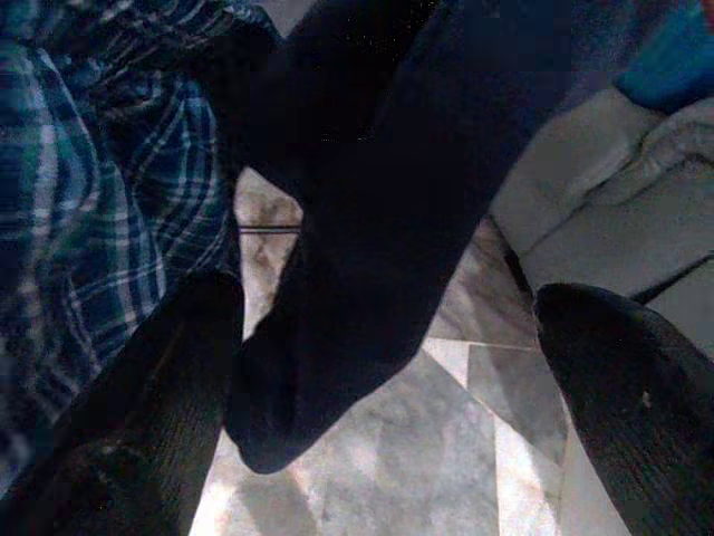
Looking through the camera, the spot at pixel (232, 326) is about 9.5 cm away.
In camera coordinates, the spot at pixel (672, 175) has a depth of 77.9 cm.
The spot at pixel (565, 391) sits 9.2 cm from the camera.
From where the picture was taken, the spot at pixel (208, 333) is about 8.0 cm away.
